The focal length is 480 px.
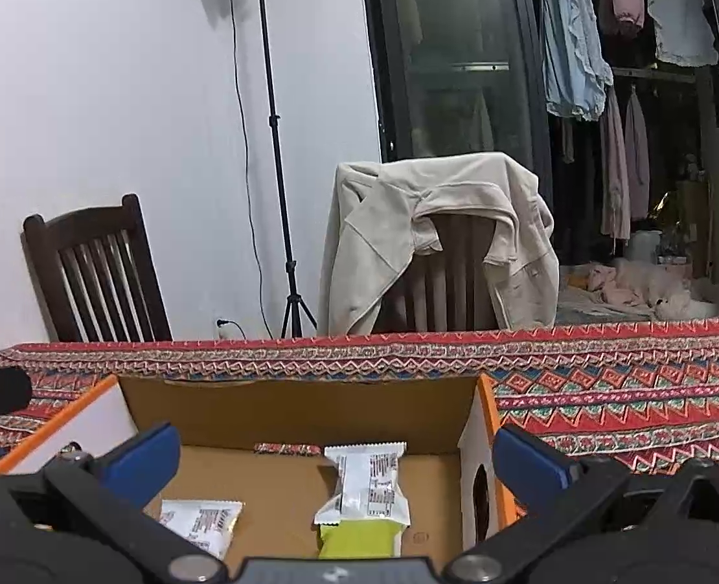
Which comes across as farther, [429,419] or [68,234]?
[68,234]

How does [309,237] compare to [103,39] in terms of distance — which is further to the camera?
[309,237]

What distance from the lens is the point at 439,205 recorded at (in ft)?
3.61

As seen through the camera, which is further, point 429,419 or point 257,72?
point 257,72

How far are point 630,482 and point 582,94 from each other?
8.363 feet

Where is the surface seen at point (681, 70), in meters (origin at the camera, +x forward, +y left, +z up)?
(2.608, -2.315, 1.606)

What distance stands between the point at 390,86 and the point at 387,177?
2.924 ft

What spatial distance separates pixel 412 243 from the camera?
3.696ft

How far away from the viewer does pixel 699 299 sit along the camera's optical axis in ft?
8.23

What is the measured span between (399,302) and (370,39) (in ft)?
3.88

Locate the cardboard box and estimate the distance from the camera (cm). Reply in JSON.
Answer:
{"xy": [298, 403], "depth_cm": 37.8}

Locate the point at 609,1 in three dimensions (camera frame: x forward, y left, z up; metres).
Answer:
(2.021, -1.376, 1.596)

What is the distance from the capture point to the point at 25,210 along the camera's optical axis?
0.79 metres

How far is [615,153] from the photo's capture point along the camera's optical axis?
264.2 centimetres

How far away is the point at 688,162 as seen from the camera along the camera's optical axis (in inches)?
117.75

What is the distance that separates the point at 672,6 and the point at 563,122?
1.09 metres

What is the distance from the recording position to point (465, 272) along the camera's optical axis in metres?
1.15

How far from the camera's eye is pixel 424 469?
0.35m
